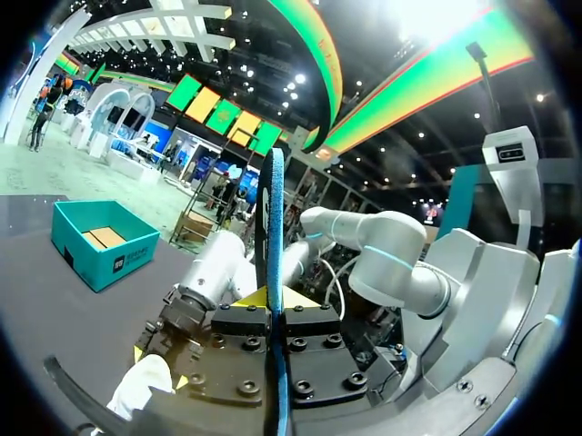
Q: how much behind the spot at (x=197, y=314) is the spot at (x=194, y=224)
A: Approximately 2.50 m.
Q: Report the depth value at the spot at (x=433, y=151).
A: Around 4.06 m.
Q: Give an estimate of the distance between the spot at (x=197, y=314) and the spot at (x=276, y=64).
A: About 5.75 m apart.
Q: From where this photo was taken, how far away is the spot at (x=276, y=64)?
A: That's 4.05 m.
Q: Could you tell me how far apart the spot at (x=321, y=173) and the spot at (x=194, y=224) really are?
A: Approximately 2.05 m.
Q: Say which is nearer to the lens: the spot at (x=321, y=173) or the spot at (x=230, y=130).
A: The spot at (x=321, y=173).
Q: Find the distance between the spot at (x=326, y=153) and the camera.
A: Roughly 6.47 m from the viewpoint.
